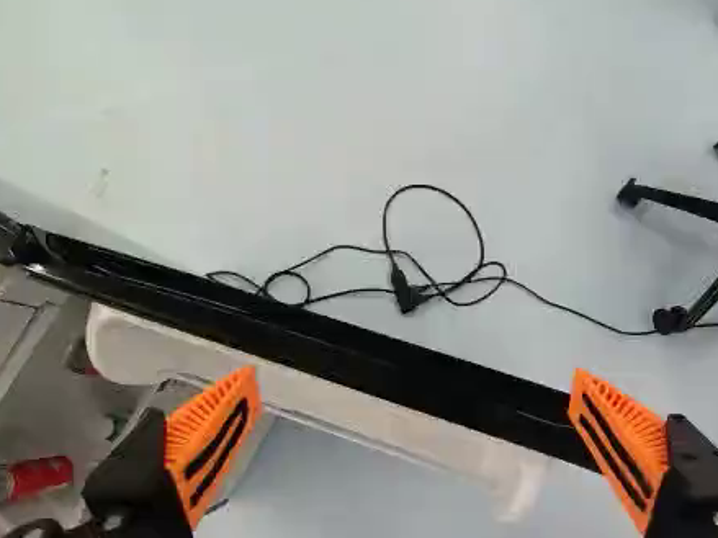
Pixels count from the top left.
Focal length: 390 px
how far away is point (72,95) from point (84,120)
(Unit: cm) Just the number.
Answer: 12.6
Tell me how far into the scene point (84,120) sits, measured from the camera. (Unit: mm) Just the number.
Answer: 1485
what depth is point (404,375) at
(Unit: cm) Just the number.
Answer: 24.6
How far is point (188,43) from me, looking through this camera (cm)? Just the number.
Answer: 151.0
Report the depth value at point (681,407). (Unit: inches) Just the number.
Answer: 34.8
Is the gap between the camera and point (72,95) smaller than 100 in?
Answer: yes
